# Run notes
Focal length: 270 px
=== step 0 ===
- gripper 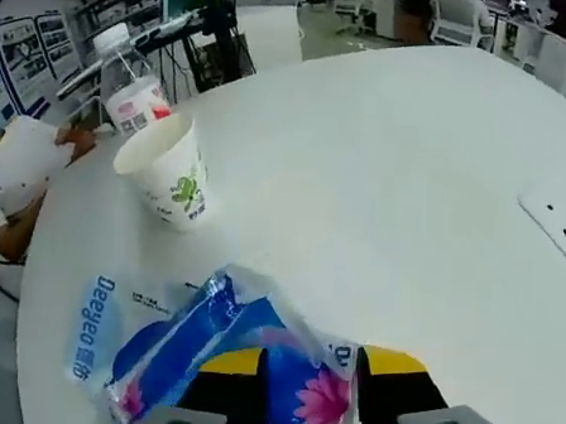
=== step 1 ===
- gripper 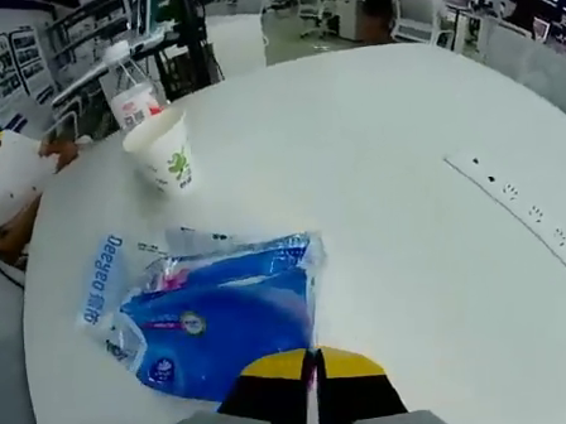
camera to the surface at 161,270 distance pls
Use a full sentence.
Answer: The z-distance from the camera to the surface at 161,270 is 20.4 cm.
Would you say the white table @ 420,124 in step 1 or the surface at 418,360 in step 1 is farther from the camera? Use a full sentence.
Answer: Of the white table @ 420,124 in step 1 and the surface at 418,360 in step 1, the one farther from the camera is the white table @ 420,124 in step 1.
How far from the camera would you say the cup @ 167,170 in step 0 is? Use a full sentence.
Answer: The camera is separated from the cup @ 167,170 in step 0 by 17.2 cm.
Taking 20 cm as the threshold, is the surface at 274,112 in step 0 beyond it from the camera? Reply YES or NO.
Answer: YES
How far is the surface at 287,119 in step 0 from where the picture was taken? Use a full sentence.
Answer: The distance from the camera to the surface at 287,119 in step 0 is 32.4 cm.
